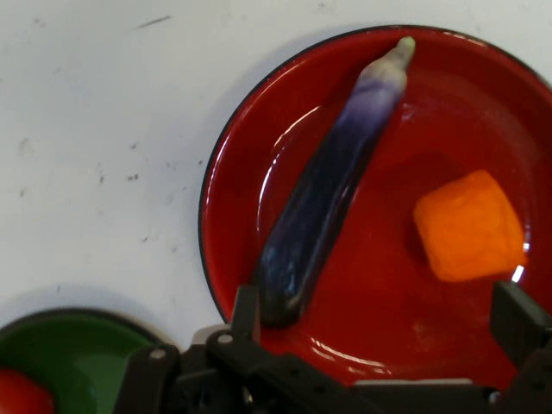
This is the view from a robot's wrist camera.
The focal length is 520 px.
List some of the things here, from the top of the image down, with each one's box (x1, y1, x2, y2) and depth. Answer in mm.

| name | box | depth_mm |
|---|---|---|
| red plate | [199, 27, 552, 386] | 346 |
| purple eggplant | [252, 37, 415, 327] | 320 |
| orange block | [414, 170, 526, 282] | 287 |
| green bowl | [0, 309, 160, 414] | 372 |
| red tomato | [0, 369, 54, 414] | 355 |

